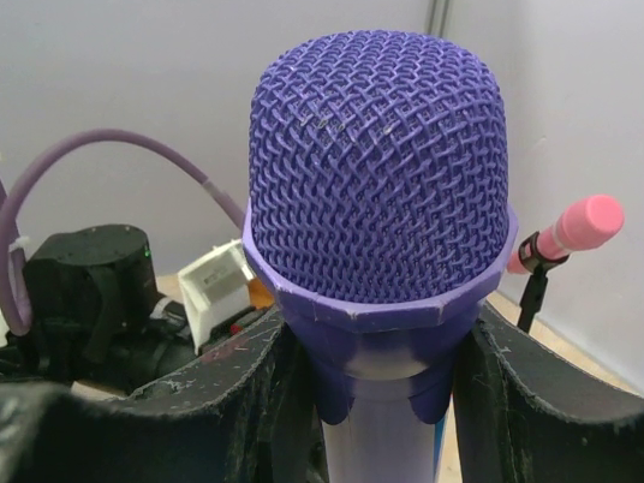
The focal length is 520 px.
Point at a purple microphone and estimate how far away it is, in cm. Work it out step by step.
Pixel: (377, 233)
Edges: (252, 267), (504, 267)
Size in pixels = 504 - 252 = 252 px
Real size ≈ 4.1 cm
Depth = focal length · real size / size in pixels = 520 · 4.1 / 252 = 8.5 cm
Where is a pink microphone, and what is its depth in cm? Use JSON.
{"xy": [590, 221], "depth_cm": 44.5}
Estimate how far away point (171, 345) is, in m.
0.345
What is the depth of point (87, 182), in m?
0.673
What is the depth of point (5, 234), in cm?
30.7
